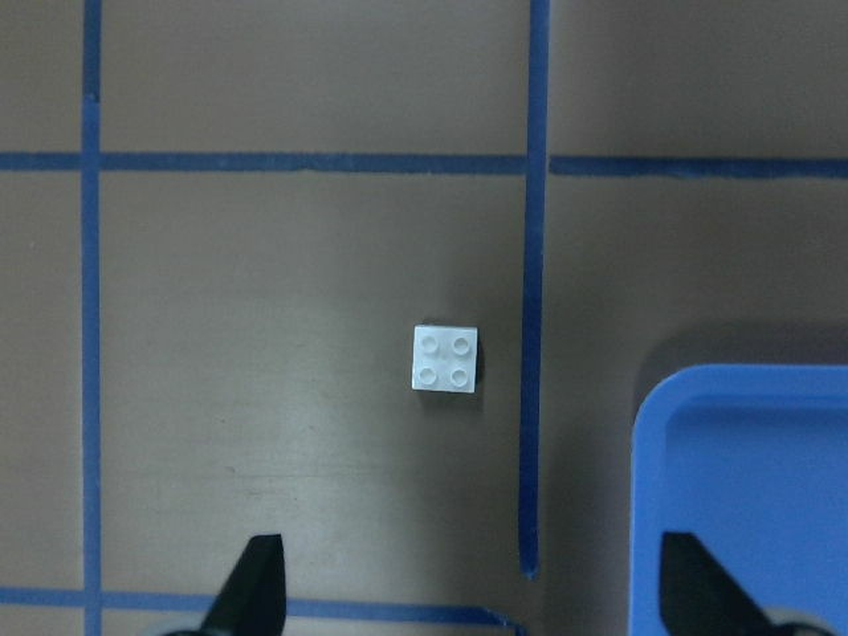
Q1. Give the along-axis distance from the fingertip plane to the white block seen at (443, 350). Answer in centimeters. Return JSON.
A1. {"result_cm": 16.2}

